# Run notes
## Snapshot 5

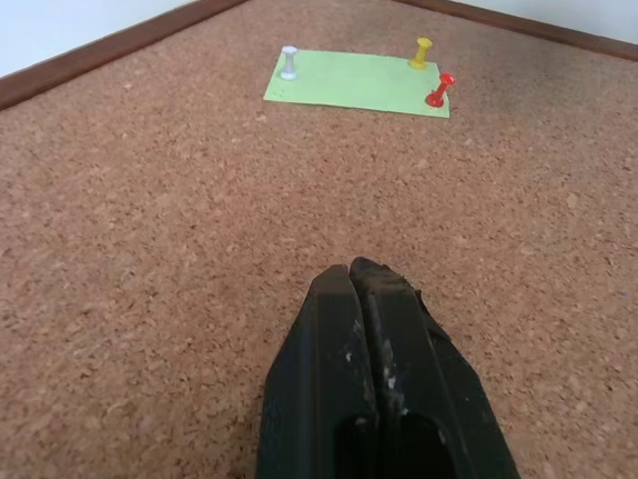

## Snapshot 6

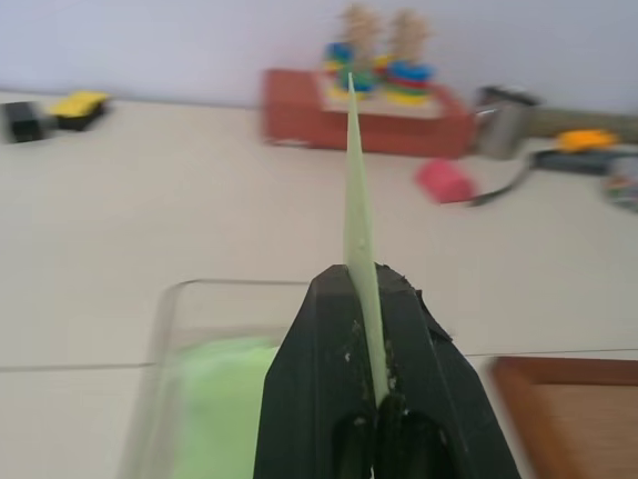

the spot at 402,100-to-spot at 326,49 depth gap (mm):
75
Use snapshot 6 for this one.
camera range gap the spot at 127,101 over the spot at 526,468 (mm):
337
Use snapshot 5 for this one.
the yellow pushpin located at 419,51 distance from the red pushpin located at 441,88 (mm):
34
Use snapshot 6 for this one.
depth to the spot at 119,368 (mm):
240
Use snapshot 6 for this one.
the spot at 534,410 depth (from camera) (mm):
245
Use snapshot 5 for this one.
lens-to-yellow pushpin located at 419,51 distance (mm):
200
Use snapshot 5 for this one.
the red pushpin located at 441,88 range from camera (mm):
176
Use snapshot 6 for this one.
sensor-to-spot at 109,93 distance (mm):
554
